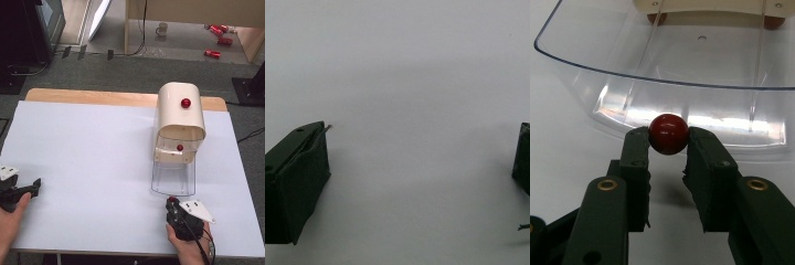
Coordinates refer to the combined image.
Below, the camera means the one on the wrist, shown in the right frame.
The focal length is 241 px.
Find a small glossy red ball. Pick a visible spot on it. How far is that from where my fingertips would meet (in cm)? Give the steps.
Where the fingertips would meet: at (668, 146), depth ≈ 11.2 cm
Small glossy red ball: at (668, 132), depth ≈ 9.4 cm
Forward = object depth − fingertip depth = 9.4 − 11.2 = -1.8 cm
Right of the fingertips ≈ -0.1 cm
Down from the fingertips ≈ -0.6 cm
Total distance = √(forward² + right² + down²) = √((-1.8)² + (-0.1)² + (-0.6)²) = 1.9 cm
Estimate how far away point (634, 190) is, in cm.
7.4
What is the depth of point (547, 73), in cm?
19.2
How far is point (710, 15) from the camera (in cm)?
21.1
